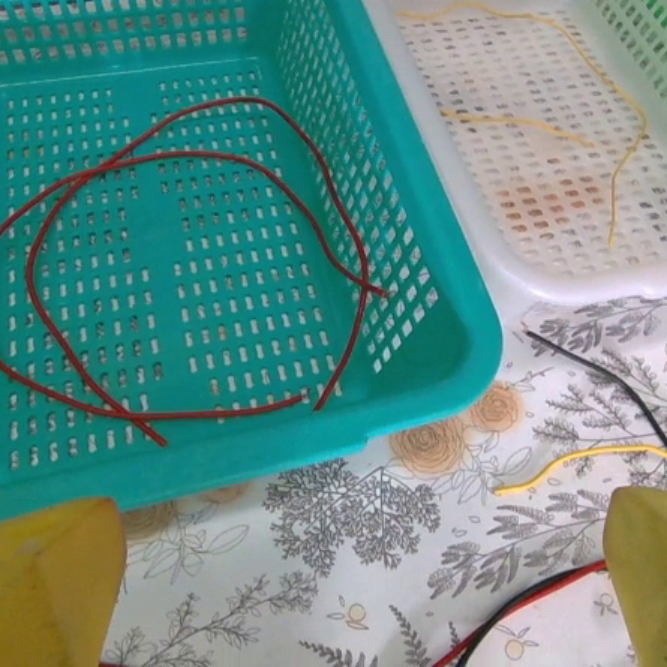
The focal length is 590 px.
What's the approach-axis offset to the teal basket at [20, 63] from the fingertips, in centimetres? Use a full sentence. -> Looking down the gripper's axis, the fingertips are behind the teal basket at [20, 63] by 34.7 cm.
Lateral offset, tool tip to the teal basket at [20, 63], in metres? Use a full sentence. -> The horizontal offset in the image from the tool tip to the teal basket at [20, 63] is 0.224 m to the left.
